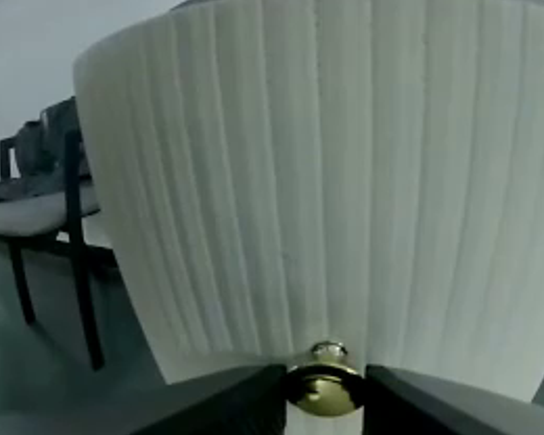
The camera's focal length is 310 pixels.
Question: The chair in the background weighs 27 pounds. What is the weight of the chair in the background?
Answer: The chair weighs 27 pounds.

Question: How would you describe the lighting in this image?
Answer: Dim, with a cool tint

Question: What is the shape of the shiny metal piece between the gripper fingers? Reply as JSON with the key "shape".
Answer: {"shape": "rounded"}

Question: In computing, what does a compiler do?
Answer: Translates source code into machine code

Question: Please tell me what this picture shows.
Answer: A close view of a large pale ribbed surface with a shiny gold-coloured knob held between dark gripper fingers, and a dark-framed chair in the background on the left.

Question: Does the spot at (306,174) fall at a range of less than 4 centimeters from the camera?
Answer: No

